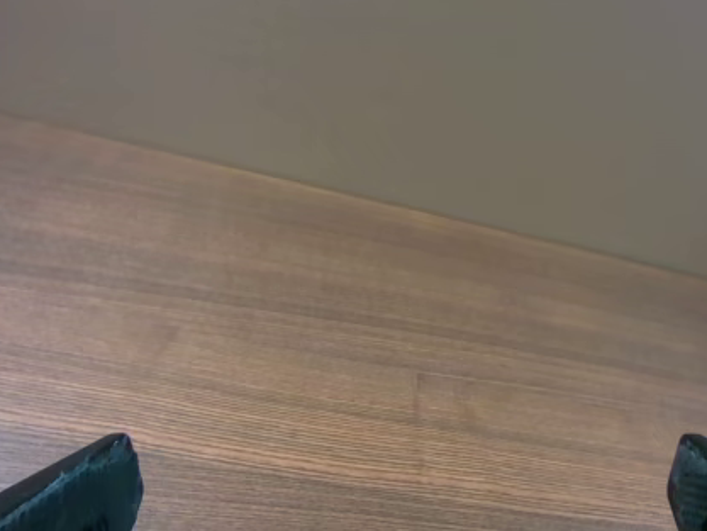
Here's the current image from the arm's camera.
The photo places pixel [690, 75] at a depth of 52.6 cm.
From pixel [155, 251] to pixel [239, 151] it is 19.4 cm.
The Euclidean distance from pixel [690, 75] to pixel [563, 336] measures 30.8 cm.
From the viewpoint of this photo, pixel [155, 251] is 44.1 cm away.
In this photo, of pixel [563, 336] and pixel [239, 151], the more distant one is pixel [239, 151].
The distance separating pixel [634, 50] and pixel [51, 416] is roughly 56.4 cm.
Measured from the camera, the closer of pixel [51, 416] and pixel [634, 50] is pixel [51, 416].
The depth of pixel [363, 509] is 28.2 cm.
